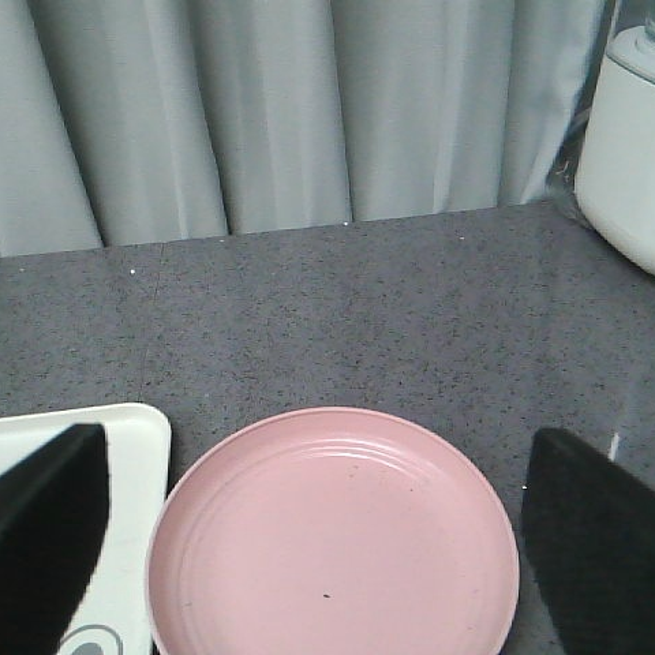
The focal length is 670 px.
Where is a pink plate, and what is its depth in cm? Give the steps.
Pixel: (330, 531)
Opposite edges: (154, 531), (511, 531)
Size in the image = 511 - 154 = 357 px
Physical size ≈ 19.6 cm
Distance from the camera = focal length * physical size / size in the image = 670 * 19.6 / 357 = 36.8 cm
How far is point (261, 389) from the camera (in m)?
0.510
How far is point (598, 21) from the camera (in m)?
0.603
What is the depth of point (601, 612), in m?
0.095
